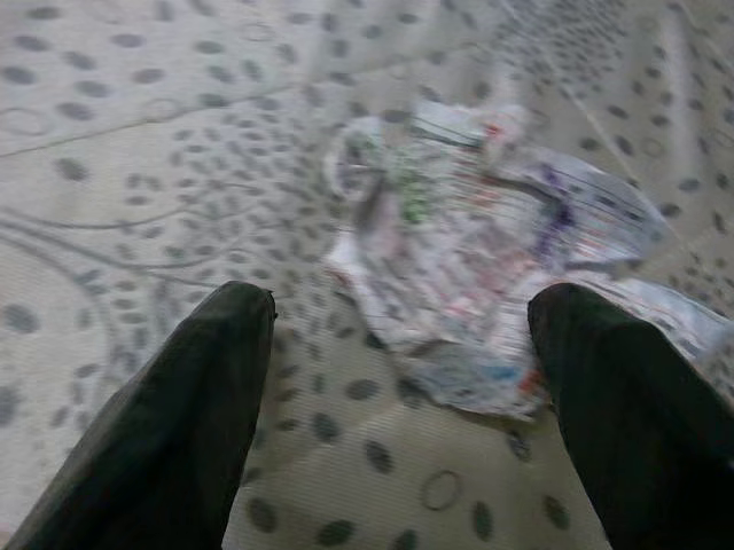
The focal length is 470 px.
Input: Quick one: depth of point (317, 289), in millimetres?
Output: Roughly 113 millimetres from the viewpoint.
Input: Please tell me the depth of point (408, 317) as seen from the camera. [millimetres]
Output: About 113 millimetres from the camera.
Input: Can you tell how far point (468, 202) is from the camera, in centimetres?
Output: That's 12.7 centimetres.
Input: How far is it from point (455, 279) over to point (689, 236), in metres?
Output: approx 0.090 metres
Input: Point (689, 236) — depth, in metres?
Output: About 0.150 metres from the camera.
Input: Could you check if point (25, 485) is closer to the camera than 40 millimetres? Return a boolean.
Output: false
